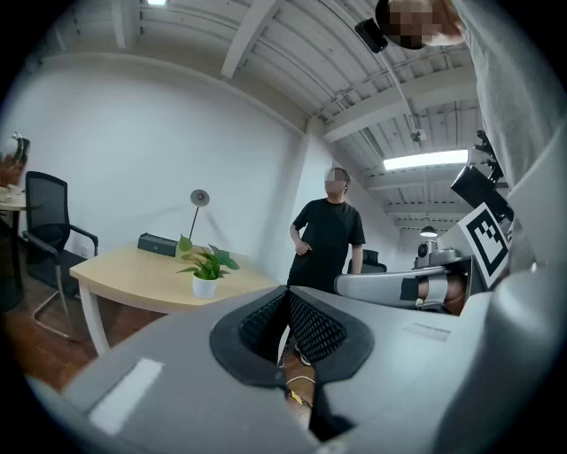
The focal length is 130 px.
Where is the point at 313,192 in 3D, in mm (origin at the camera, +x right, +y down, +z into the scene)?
(345, -399, 1584)

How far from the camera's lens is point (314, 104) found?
1.456m

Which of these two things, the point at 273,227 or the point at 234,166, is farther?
the point at 273,227

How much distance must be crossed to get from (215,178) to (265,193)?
0.549 metres

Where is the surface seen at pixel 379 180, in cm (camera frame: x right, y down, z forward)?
(222.0, -106.0, 267.0)

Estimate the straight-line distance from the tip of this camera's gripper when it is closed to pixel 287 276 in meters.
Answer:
1.391

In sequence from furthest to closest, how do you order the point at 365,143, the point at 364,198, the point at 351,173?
the point at 364,198, the point at 351,173, the point at 365,143

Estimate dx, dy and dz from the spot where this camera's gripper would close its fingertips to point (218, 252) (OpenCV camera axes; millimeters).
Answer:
(-250, 44, 343)

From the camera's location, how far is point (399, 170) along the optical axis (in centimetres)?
230.1

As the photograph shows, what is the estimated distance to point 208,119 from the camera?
40.78 inches

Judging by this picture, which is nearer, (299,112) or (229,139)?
(229,139)

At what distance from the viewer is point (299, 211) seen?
1.475 metres

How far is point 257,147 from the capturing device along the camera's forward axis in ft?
4.528

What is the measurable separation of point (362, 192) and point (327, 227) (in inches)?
99.12

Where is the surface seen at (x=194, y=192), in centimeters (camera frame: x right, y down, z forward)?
(-59.3, -21.5, 76.9)

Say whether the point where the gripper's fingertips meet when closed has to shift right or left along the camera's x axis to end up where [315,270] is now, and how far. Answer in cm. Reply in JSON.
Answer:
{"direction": "right", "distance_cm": 20.8}

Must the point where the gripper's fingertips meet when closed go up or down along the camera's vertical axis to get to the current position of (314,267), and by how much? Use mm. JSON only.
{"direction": "down", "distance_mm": 239}

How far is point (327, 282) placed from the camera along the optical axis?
0.884 metres

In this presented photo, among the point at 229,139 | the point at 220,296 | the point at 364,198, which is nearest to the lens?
the point at 220,296

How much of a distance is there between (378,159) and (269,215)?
7.952ft

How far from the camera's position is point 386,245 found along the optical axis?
396.1cm

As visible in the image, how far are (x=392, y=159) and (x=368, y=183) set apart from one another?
62.89 inches

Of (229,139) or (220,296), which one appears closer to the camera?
(220,296)

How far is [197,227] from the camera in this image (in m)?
1.096

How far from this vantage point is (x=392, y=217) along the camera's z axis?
13.558ft

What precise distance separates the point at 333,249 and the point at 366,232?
2726 millimetres

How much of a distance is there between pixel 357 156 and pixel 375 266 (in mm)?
2170
